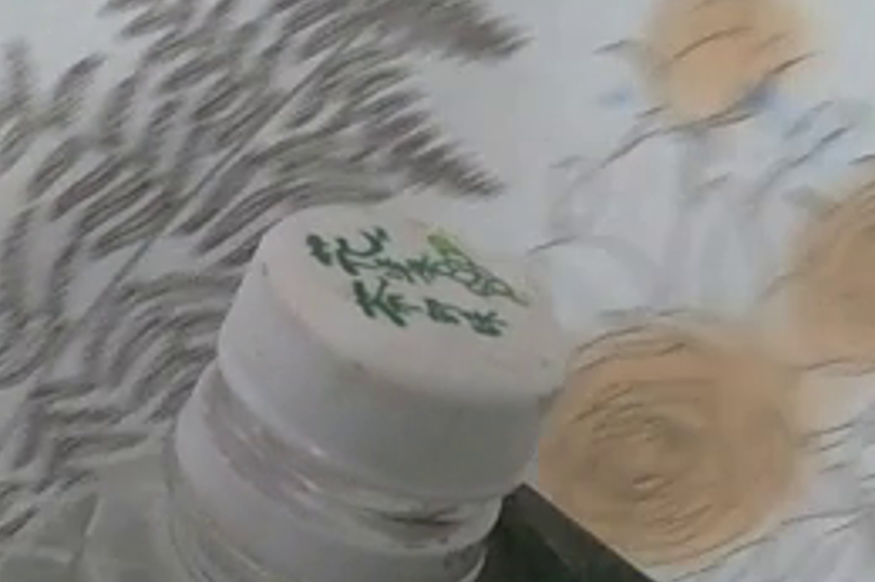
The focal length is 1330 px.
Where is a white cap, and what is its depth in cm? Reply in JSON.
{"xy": [392, 354], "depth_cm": 11.0}
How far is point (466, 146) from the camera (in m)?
0.175
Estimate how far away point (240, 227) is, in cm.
18.2
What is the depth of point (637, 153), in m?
0.173
